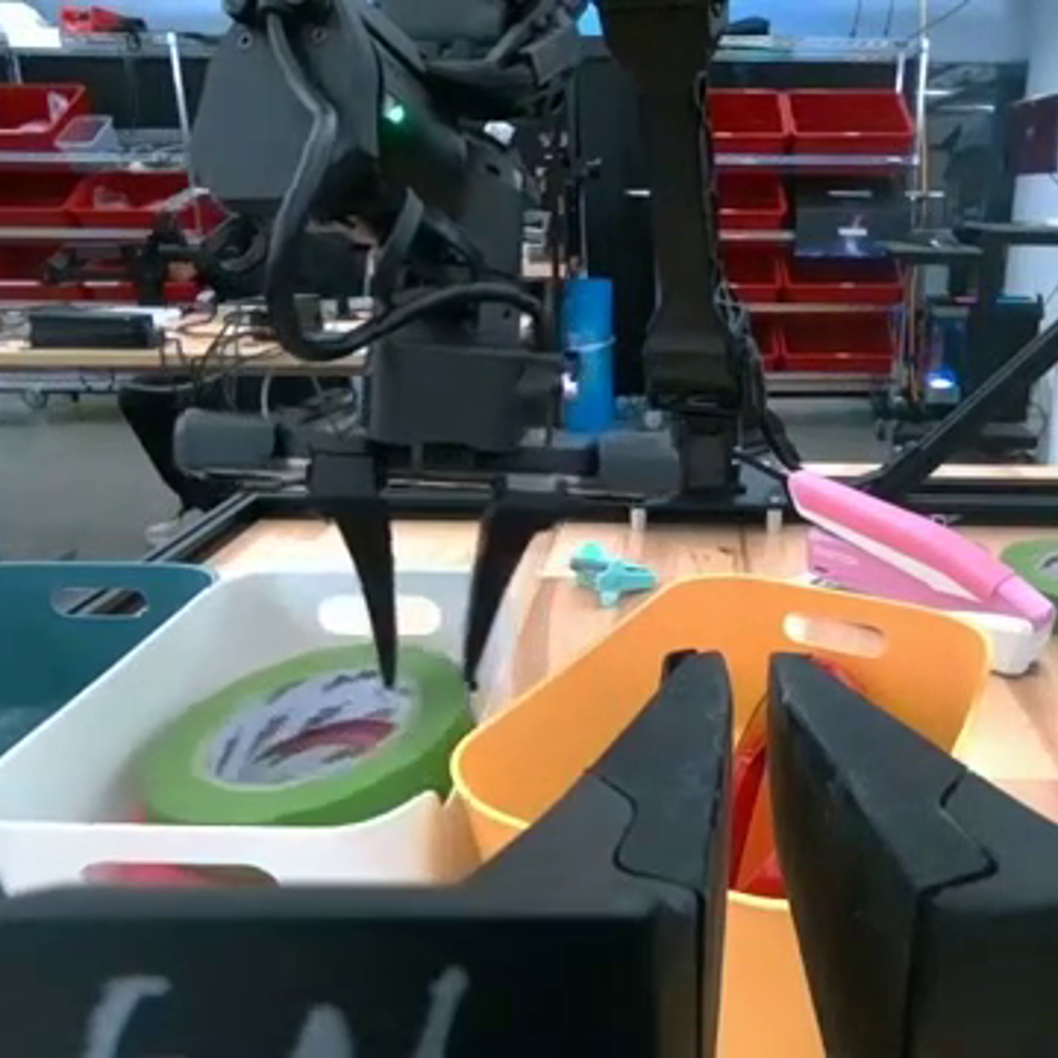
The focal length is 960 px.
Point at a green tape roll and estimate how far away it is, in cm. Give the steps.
Location: (310, 747)
Edge pixels: (140, 764), (469, 717)
Apparent size = sqrt((469 - 140)^2 + (764 - 717)^2) = 332 px
Real size ≈ 11.7 cm
Distance = focal length * real size / apparent size = 960 * 11.7 / 332 = 33.8 cm
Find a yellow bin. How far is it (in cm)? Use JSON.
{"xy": [753, 618], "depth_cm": 44.1}
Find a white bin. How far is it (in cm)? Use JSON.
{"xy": [66, 789], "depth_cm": 31.3}
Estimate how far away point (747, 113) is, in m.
4.030
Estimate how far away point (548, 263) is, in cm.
415.9
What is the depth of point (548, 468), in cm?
35.8
